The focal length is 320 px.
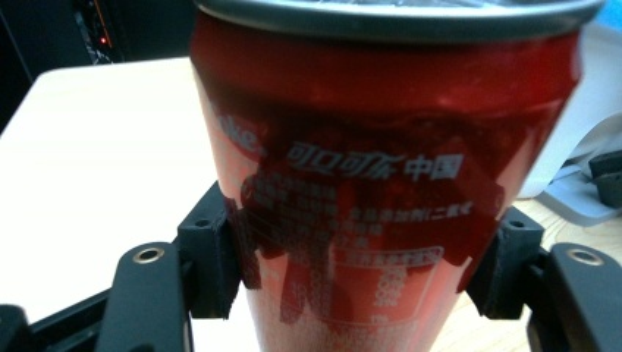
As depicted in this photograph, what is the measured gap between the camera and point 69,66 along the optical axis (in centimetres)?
113.0

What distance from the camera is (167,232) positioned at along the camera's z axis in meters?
0.21

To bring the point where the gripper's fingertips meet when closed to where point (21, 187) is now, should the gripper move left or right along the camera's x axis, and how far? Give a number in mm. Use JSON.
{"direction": "left", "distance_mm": 227}

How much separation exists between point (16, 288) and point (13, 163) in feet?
0.45

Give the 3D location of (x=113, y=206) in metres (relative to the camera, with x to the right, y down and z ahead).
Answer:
(-0.141, 0.021, 0.226)

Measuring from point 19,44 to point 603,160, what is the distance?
1.38 m

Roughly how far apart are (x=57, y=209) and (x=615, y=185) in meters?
0.39

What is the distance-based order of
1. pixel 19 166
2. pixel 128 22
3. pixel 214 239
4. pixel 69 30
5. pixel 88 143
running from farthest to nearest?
pixel 128 22, pixel 69 30, pixel 88 143, pixel 19 166, pixel 214 239

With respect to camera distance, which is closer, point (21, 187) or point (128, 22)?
point (21, 187)

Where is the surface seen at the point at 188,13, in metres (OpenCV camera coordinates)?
(-0.574, -0.760, 1.479)

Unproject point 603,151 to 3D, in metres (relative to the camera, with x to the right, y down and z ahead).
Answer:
(0.232, -0.020, 0.251)

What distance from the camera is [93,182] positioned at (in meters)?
0.24

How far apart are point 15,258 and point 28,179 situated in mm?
84

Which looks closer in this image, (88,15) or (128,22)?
(88,15)

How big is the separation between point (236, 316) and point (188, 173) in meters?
0.13

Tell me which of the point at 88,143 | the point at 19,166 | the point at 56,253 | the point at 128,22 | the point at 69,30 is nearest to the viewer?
the point at 56,253

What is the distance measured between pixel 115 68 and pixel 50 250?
12.65 inches

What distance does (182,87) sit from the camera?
1.278 ft

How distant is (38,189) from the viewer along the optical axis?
0.23 metres

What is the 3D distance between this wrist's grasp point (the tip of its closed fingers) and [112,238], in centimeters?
16.7

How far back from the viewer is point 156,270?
63mm

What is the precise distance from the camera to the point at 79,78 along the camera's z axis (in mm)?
398

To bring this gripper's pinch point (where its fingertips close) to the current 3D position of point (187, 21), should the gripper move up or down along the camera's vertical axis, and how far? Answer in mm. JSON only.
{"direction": "up", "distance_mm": 744}

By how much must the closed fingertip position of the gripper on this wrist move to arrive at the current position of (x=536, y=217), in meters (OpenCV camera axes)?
(0.155, 0.023, 0.118)

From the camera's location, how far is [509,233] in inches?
2.77

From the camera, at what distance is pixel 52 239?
20.0cm

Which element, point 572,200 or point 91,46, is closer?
point 572,200
